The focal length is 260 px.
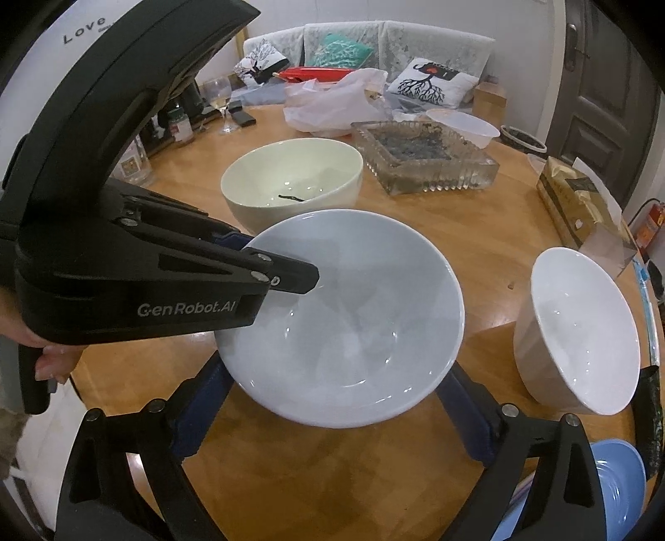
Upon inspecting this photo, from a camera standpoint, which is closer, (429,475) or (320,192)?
(429,475)

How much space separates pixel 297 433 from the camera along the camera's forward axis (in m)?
0.13

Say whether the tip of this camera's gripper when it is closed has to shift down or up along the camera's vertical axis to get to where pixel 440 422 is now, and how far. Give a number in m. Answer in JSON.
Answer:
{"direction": "down", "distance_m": 0.047}

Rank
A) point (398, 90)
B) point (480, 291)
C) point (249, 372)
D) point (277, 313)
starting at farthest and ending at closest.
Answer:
1. point (398, 90)
2. point (480, 291)
3. point (277, 313)
4. point (249, 372)

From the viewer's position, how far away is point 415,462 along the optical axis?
11.5 centimetres

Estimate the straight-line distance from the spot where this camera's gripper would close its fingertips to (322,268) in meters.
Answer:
0.06

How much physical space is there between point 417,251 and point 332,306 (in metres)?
0.07

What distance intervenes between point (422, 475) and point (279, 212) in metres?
0.18

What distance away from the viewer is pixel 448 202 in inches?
9.97

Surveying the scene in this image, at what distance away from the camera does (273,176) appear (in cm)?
23.7

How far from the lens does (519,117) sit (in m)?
0.98

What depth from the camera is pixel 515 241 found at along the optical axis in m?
0.21

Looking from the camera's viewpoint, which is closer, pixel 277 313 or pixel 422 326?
pixel 422 326

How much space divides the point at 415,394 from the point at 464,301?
0.386 ft

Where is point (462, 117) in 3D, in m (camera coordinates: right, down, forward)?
(0.264, -0.334, 0.388)

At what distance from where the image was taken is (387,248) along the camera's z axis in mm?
151

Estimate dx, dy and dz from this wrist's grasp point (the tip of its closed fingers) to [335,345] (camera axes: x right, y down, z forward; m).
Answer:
(0.001, 0.001, 0.021)

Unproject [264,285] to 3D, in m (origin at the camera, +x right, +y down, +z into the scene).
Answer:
(-0.023, 0.001, 0.087)

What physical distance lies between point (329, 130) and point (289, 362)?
13.88 inches

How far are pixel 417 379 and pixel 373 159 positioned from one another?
0.25m

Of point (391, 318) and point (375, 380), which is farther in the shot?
point (391, 318)

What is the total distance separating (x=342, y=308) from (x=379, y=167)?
17.8 centimetres

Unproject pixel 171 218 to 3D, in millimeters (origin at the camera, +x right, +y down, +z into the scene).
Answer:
(-83, -33, 111)

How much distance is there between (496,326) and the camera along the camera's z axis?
6.38 inches

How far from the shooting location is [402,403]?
8.6 cm

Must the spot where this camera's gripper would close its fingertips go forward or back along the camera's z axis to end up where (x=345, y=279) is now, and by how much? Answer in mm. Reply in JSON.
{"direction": "forward", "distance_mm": 38}

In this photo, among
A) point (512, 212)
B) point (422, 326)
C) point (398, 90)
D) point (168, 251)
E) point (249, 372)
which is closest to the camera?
point (168, 251)
